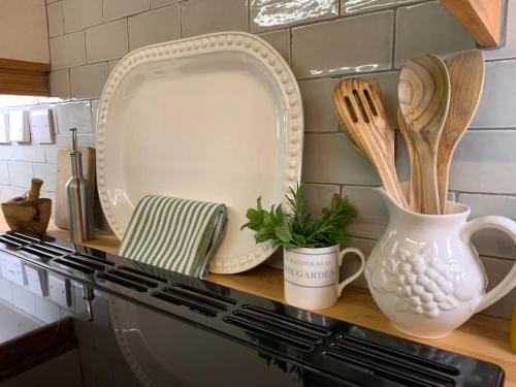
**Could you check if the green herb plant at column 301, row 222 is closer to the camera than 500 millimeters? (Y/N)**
N

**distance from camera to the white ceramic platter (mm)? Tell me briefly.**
The depth is 995 millimeters.

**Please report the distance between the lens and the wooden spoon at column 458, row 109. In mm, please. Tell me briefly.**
The depth is 716 millimeters.

